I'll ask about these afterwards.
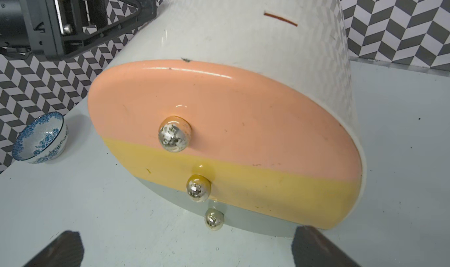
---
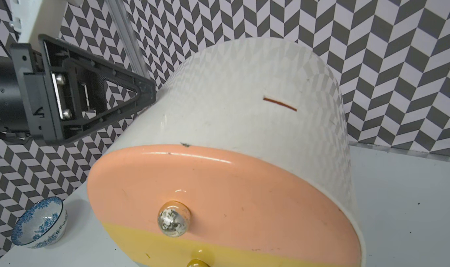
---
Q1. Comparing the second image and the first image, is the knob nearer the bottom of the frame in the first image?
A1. no

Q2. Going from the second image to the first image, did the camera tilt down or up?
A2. down

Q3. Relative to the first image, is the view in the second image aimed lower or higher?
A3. higher

